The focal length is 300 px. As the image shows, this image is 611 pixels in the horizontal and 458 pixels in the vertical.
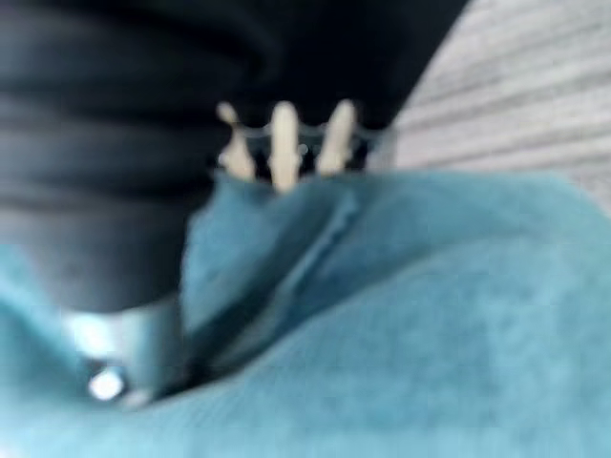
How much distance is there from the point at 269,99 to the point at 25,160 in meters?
0.073

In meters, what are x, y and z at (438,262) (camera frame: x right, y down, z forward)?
(0.038, 0.005, 0.078)

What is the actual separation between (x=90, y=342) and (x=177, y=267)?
28mm

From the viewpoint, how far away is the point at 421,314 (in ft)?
0.222

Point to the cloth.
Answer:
(429, 304)

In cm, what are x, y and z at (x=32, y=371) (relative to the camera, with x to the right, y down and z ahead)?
(-7.2, 3.6, 8.3)

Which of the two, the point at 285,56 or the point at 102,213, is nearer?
the point at 102,213

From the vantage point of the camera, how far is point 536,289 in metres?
0.067

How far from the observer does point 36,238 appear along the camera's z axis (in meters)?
0.054

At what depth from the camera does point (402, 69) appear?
3.48 inches

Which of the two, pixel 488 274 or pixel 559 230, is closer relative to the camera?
pixel 488 274

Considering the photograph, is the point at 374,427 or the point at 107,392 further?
the point at 107,392

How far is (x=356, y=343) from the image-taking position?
0.066 metres

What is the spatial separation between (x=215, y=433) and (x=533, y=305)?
0.070 metres

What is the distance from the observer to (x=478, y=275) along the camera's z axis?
0.071 meters

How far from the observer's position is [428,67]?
0.300ft

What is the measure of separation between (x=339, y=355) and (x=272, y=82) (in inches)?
3.06

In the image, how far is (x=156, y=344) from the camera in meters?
0.075
